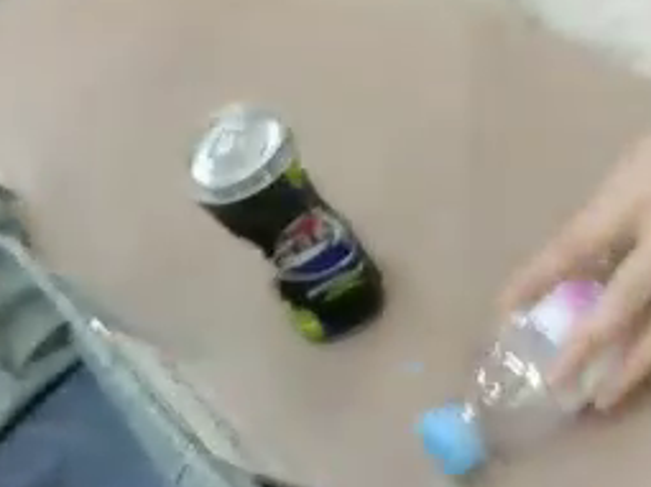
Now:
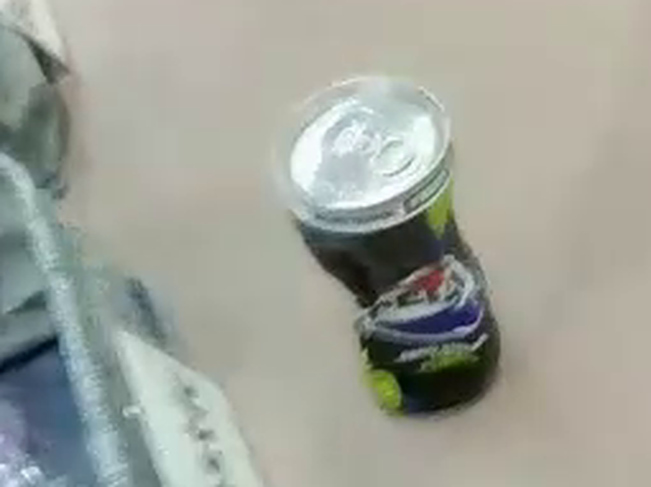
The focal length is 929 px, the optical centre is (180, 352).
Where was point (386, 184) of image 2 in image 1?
[255, 163]
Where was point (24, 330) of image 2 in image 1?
[42, 370]
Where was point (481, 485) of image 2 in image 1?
[395, 368]
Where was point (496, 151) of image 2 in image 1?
[346, 152]
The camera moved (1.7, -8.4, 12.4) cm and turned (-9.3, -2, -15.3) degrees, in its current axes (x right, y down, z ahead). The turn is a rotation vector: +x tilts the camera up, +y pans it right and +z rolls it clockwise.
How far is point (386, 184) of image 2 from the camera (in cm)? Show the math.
Match in image 1: (255, 163)
Lens distortion: small
With the camera's turn undone = (255, 163) rotated by (9.3, 2, 15.3) degrees = (362, 33)
Shift in y = 33 - 184 = -151 px
Pixels from centre = 33 - 352 = -319 px
Depth = (focal length * move down - pixels from centre * move ahead) / shift = (929 * (-8.4) - (-319) * 12.4) / (-151) = (-7803.6 - (-3955.6)) / (-151) = -3848 / (-151) = 25.5 cm
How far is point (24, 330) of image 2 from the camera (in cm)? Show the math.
Match in image 1: (42, 370)
Lens distortion: small
With the camera's turn undone = (42, 370) rotated by (9.3, 2, 15.3) degrees = (93, 187)
Shift in y = 187 - 330 = -143 px
Pixels from centre = 187 - 352 = -165 px
Depth = (focal length * move down - pixels from centre * move ahead) / shift = (929 * (-8.4) - (-165) * 12.4) / (-143) = (-7803.6 - (-2046)) / (-143) = -5757.6 / (-143) = 40.3 cm
